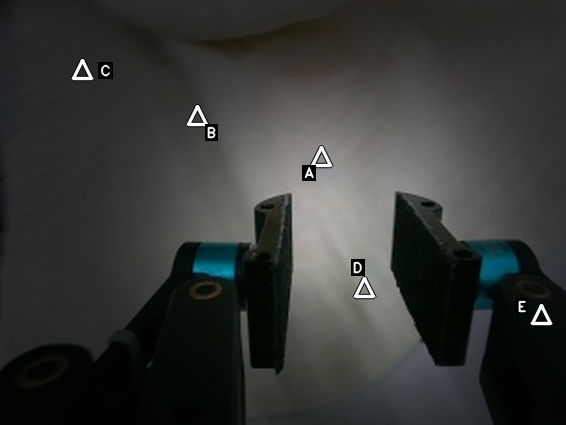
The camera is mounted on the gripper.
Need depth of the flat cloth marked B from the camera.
17.8 cm.
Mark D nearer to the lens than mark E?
Nope.
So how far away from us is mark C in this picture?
20.7 cm.
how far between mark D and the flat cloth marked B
10.8 cm.
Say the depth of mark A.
15.5 cm.
